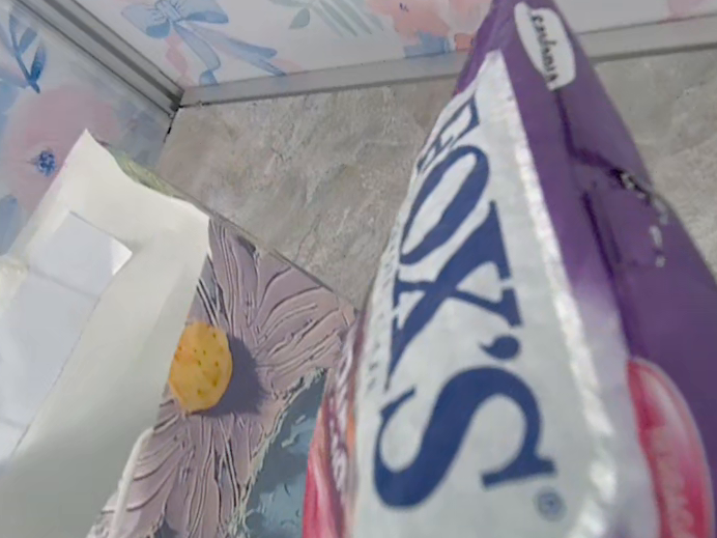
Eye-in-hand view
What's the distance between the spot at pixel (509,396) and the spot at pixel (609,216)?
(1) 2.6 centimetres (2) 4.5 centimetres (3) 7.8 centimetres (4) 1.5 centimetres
1
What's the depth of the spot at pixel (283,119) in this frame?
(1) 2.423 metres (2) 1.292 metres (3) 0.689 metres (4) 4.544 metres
3
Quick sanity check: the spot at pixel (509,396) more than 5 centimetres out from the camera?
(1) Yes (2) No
1
